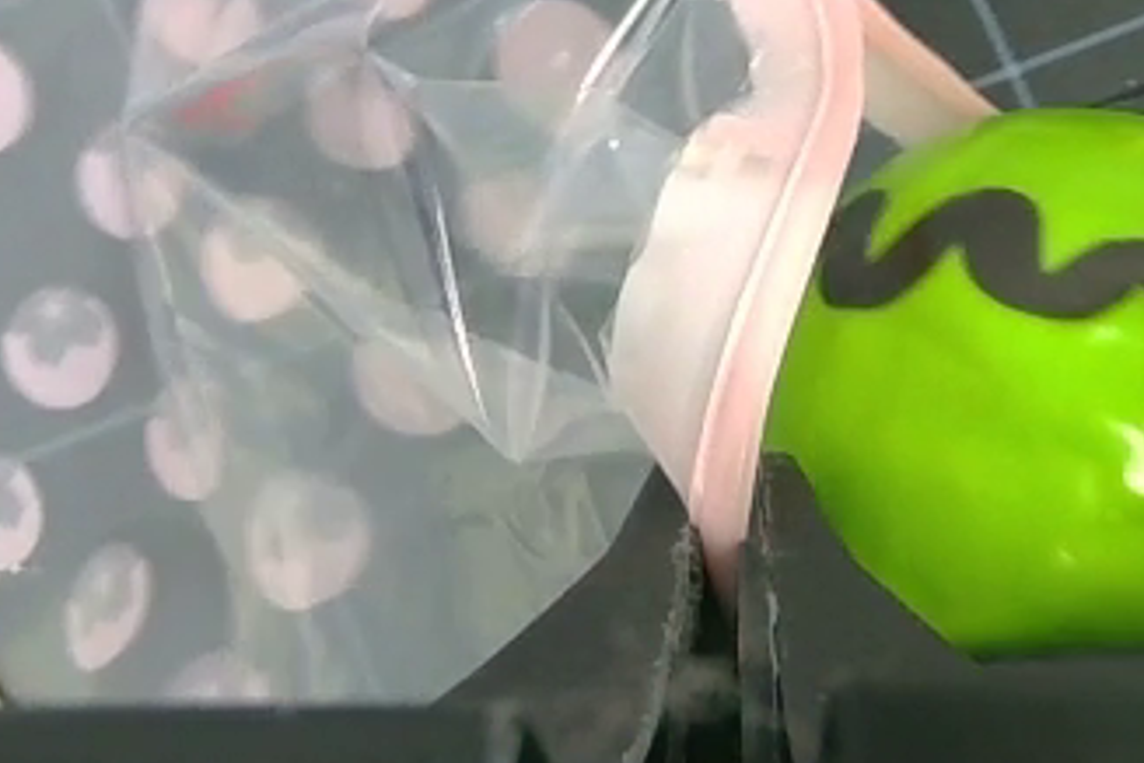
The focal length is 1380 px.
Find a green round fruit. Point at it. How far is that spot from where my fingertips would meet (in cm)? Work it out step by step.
Where the fingertips would meet: at (731, 481), depth ≈ 14.9 cm
Green round fruit: at (1096, 390), depth ≈ 13.4 cm
Ahead = object depth - fingertip depth = 13.4 - 14.9 = -1.5 cm
Right of the fingertips ≈ 3.6 cm
Down from the fingertips ≈ -1.1 cm
Distance = sqrt(ahead^2 + right^2 + down^2) = sqrt((-1.5)^2 + 3.6^2 + (-1.1)^2) = 4.1 cm
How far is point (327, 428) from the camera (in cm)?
32.5
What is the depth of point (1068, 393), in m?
0.134
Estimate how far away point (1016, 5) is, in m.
0.379
